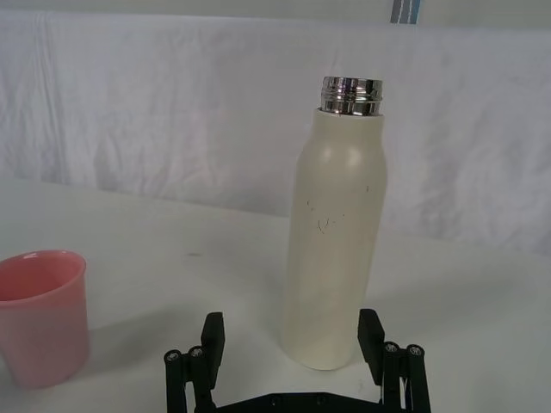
**What's the camera's distance to point (529, 90) (centimetres)?**
49.1

**Need depth of point (508, 247) from the camera. In centimetres, please.**
57.3

**Find the distance between point (186, 223) and the camera. In centimetres, please.**
53.4

**Report the depth value at point (82, 233). In centimetres, please.**
48.4

**What's the camera depth reading for point (162, 241) (centimetres)?**
47.5

**How far into the scene is point (484, 208), counting from the camera (centimetres)?**
56.2

